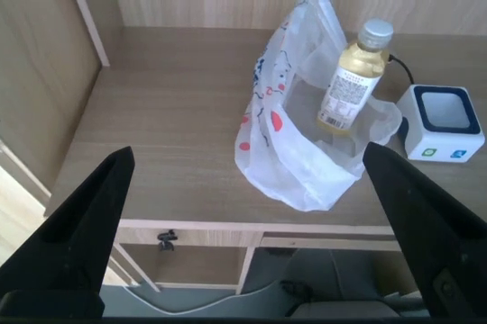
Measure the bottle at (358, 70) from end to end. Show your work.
Actual span ≈ 17.8 cm
Edge pixels: (325, 129), (386, 22)
Span in the image = √((386 - 325)² + (129 - 22)²) = 123 px
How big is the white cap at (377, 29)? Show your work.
Actual span ≈ 3.8 cm
Edge pixels: (369, 47), (382, 20)
Span in the image = √((382 - 369)² + (47 - 20)²) = 30 px
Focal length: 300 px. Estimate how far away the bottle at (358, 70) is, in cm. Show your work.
Distance from the camera = focal length × actual span / span in the image = 300 × 17.8 / 123 = 43.4 cm
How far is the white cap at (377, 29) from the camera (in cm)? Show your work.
Distance from the camera = focal length × actual span / span in the image = 300 × 3.8 / 30 = 38.0 cm
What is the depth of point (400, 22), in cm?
65.2
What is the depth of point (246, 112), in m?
0.492
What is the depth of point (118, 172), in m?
0.113
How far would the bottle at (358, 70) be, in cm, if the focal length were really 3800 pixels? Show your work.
Distance from the camera = focal length × actual span / span in the image = 3800 × 17.8 / 123 = 549.9 cm
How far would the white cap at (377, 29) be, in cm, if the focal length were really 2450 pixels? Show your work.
Distance from the camera = focal length × actual span / span in the image = 2450 × 3.8 / 30 = 310.3 cm
